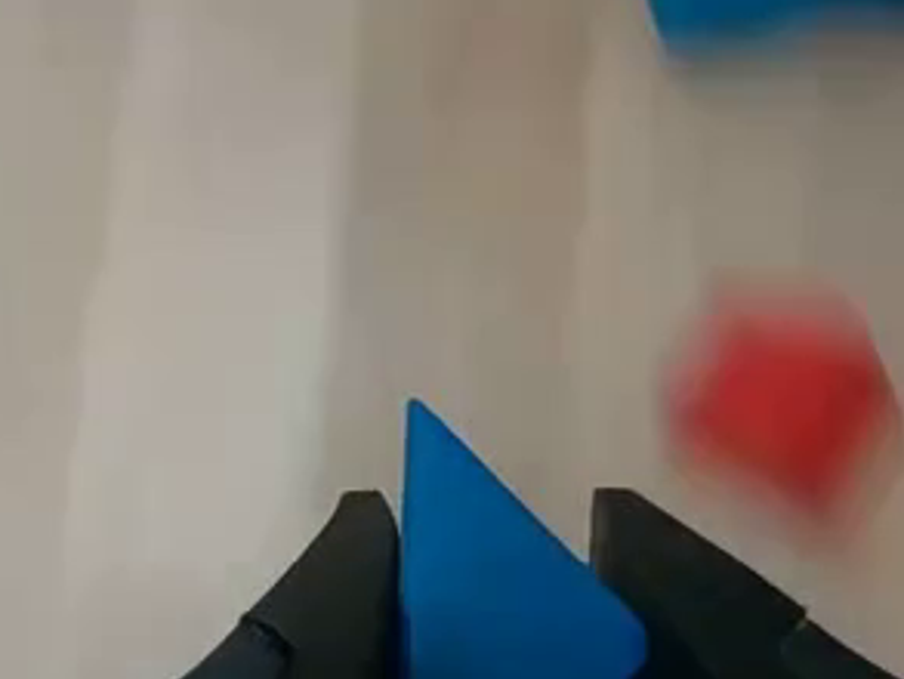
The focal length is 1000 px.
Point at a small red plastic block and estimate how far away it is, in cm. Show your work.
Pixel: (782, 405)
Opposite edges: (703, 342), (876, 444)
Size in the image = √((876 - 703)² + (444 - 342)²) = 201 px
True size ≈ 3.8 cm
Distance from the camera = focal length × true size / size in the image = 1000 × 3.8 / 201 = 18.9 cm
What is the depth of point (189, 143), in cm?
20.3
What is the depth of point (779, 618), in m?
0.07
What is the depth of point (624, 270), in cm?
19.9
